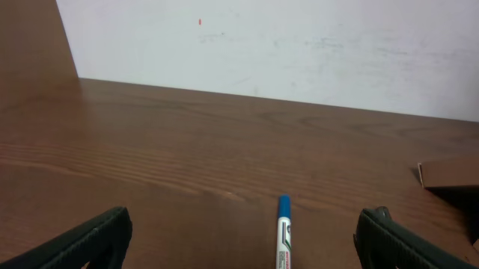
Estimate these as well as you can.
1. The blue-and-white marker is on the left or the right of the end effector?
Right.
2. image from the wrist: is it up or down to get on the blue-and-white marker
Down.
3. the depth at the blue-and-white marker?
252 mm.
